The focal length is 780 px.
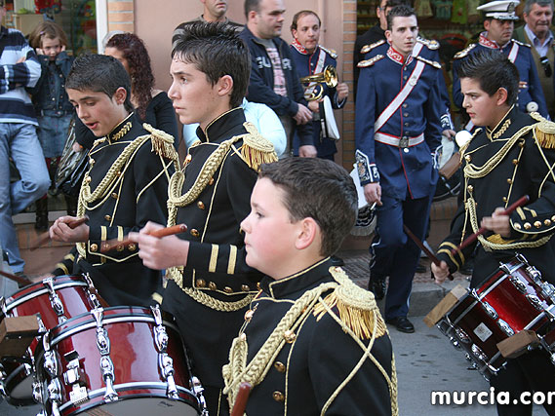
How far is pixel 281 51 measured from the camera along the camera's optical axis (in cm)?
573

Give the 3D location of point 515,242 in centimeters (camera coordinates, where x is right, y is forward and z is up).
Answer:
(107, 352, -15)

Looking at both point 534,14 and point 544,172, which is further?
point 534,14

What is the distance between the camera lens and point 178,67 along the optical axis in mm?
2852

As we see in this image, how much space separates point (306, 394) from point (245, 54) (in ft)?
4.60

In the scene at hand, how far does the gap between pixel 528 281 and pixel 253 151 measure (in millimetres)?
1418

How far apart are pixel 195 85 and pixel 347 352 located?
1277 millimetres

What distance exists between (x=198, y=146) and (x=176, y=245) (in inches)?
21.9

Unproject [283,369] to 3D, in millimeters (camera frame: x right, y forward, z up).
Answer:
(16, 2079, -432)

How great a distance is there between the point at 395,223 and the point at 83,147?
221 cm

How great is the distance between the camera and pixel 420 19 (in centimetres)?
812

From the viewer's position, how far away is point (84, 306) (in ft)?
9.62

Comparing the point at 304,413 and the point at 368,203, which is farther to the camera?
the point at 368,203

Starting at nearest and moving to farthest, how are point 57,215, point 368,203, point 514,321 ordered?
point 514,321, point 368,203, point 57,215

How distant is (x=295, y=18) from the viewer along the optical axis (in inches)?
247

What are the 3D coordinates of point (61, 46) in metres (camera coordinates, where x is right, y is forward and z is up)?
(-1.79, 6.43, 1.34)

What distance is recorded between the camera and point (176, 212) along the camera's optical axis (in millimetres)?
2924

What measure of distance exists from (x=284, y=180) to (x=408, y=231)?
117 centimetres

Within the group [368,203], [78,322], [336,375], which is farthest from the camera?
[368,203]

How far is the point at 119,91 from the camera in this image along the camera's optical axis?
11.2 ft

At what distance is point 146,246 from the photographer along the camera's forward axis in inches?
95.0

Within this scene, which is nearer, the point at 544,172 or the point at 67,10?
the point at 544,172

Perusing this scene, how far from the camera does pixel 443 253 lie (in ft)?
11.9
